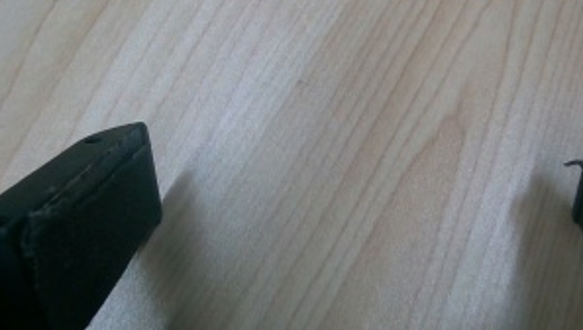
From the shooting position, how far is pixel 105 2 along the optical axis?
0.402 ft

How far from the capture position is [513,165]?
9.6cm

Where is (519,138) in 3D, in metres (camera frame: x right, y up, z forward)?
(0.055, 0.006, 0.098)

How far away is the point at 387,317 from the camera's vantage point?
8.8 cm

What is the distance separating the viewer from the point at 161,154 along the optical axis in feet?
0.345

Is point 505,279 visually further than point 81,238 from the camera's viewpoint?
Yes

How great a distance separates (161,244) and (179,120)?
0.098 ft

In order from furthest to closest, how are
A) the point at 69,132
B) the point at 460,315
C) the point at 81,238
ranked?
the point at 69,132 → the point at 460,315 → the point at 81,238

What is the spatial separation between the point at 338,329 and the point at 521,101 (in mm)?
70

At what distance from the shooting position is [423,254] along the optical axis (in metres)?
0.091

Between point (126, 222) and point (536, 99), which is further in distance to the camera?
point (536, 99)

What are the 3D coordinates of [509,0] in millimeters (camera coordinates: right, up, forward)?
(61, 46, 111)

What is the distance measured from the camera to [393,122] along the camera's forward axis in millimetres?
102

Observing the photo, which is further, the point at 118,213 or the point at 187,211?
the point at 187,211

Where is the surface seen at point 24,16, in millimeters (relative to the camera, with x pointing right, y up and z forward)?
(-73, 41, 123)

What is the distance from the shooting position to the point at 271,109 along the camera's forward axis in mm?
107

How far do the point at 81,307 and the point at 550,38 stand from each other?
0.396ft

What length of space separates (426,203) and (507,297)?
26 mm

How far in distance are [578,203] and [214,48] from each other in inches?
3.78

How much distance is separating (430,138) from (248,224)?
1.87 inches

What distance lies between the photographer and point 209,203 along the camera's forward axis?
10.0 centimetres

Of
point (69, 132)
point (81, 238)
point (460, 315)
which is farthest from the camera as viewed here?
point (69, 132)

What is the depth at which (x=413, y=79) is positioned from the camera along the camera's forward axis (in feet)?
0.347
